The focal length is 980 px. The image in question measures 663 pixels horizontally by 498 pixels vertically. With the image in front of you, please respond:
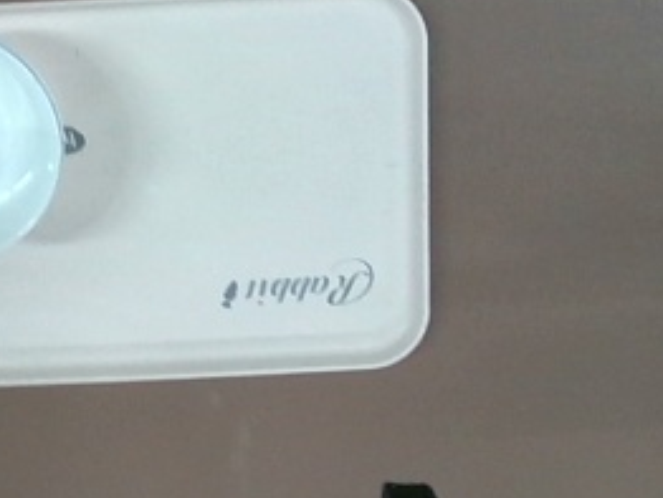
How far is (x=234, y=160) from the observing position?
0.545 metres

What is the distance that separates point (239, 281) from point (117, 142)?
0.350 feet

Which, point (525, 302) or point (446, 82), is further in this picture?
point (525, 302)

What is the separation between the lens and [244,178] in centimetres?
55.0

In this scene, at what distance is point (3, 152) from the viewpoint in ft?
1.668

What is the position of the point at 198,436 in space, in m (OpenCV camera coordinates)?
(-0.081, 0.111, 0.598)

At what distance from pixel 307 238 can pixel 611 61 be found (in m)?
0.192

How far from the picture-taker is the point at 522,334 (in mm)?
605

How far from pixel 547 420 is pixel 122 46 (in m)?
0.334

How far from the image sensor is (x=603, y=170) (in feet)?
1.902

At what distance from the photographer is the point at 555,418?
62.5 centimetres

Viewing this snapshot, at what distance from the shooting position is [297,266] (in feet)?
1.872

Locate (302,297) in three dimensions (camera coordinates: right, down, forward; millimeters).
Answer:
(-18, 27, 577)

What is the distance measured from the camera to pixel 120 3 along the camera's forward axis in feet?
1.666

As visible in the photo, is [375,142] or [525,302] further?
[525,302]

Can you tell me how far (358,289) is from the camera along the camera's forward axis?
22.85 inches

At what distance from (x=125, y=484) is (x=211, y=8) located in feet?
0.956

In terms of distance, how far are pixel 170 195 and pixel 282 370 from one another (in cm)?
12.4

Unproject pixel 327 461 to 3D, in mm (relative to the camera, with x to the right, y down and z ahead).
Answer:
(-5, 126, 615)

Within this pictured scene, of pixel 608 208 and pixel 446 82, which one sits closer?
pixel 446 82

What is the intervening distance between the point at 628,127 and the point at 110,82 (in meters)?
0.288
